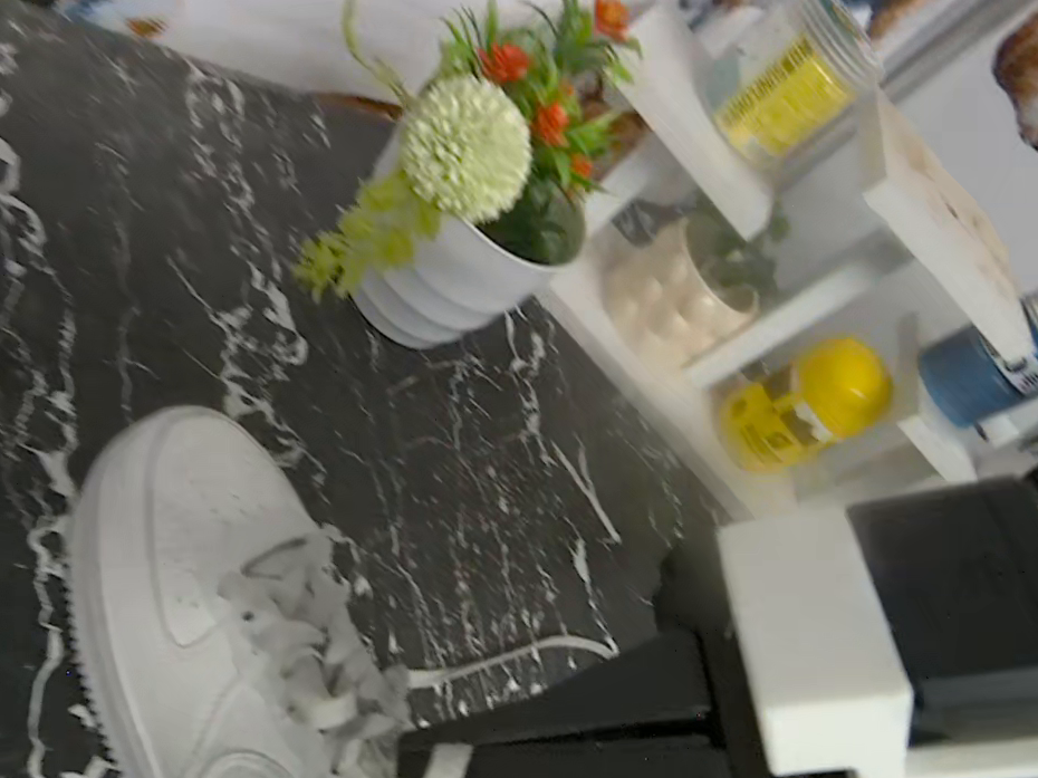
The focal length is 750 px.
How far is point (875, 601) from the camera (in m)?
0.126
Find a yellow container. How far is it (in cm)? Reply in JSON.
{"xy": [788, 413], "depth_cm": 59.4}
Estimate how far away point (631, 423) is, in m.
0.606
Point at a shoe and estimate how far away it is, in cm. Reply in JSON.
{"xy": [252, 711], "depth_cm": 27.1}
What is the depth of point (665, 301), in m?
0.586
